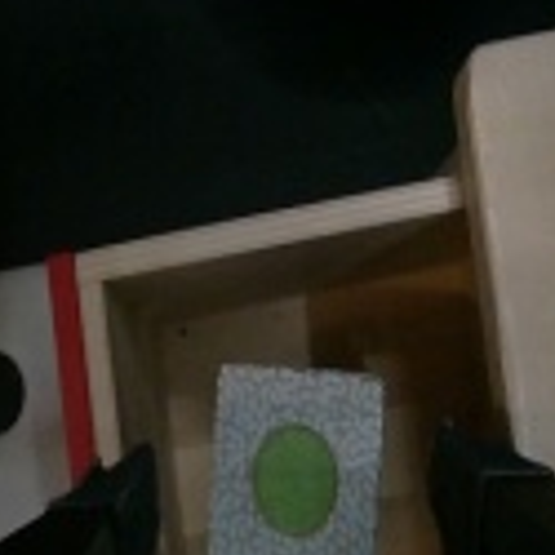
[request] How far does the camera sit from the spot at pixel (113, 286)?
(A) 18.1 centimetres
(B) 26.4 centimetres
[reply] (A) 18.1 centimetres
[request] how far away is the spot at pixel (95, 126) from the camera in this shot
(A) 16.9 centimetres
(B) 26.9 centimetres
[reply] (B) 26.9 centimetres
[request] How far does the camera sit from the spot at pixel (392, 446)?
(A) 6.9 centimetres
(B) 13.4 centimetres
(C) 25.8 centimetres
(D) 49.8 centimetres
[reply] (C) 25.8 centimetres
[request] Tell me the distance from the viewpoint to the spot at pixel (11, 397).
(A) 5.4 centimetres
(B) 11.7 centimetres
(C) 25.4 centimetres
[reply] (C) 25.4 centimetres
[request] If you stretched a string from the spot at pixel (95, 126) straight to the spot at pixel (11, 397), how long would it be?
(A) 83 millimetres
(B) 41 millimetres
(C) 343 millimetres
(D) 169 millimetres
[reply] (A) 83 millimetres
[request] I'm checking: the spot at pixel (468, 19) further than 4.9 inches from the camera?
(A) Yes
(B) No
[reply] (A) Yes
